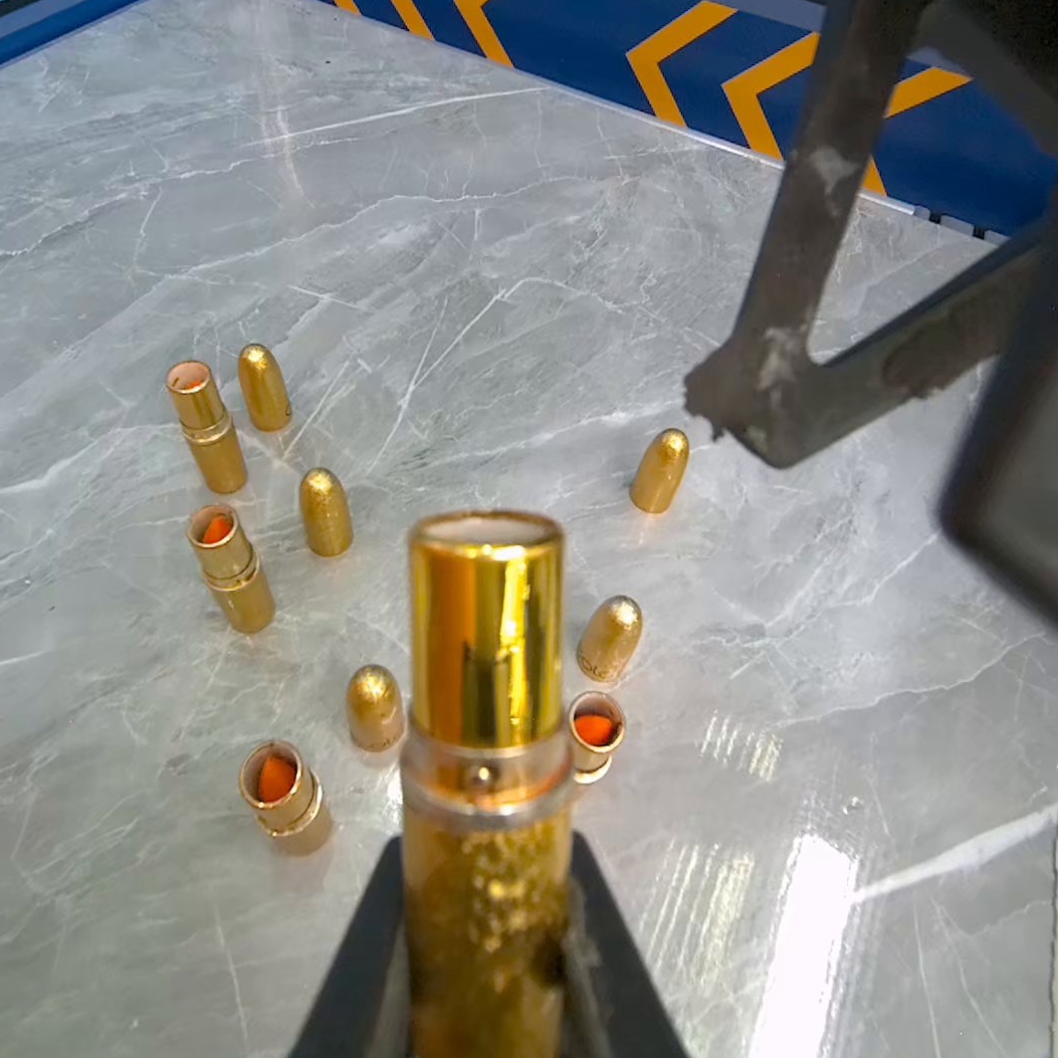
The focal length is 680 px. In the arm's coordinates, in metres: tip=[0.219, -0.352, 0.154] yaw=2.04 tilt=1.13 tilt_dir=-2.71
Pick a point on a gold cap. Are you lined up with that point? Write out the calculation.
Gold cap: pixel (485, 558)
Going straight down, the gripper lands at: (489, 866)
Offset right in the image ≈ -0.004 m
Offset up in the image ≈ 0.016 m
Image right, in the arm's axes = (cos(yaw), sin(yaw)) = (cos(2.04), sin(2.04)) = (-0.452, 0.892)
Image up, in the arm's axes = (-sin(yaw), cos(yaw)) = (-0.892, -0.452)
Move = offset right × image right + offset up × image up = -0.004 × (-0.452, 0.892) + 0.016 × (-0.892, -0.452) = (-0.012, -0.011) m
New position = tip + move = (0.219, -0.352) + (-0.012, -0.011) = (0.207, -0.363) m
Length of the move = √((-0.012)² + (-0.011)²) = 0.016 m
Lined up (within 0.02 m)? 0.016 < 0.02, so yes
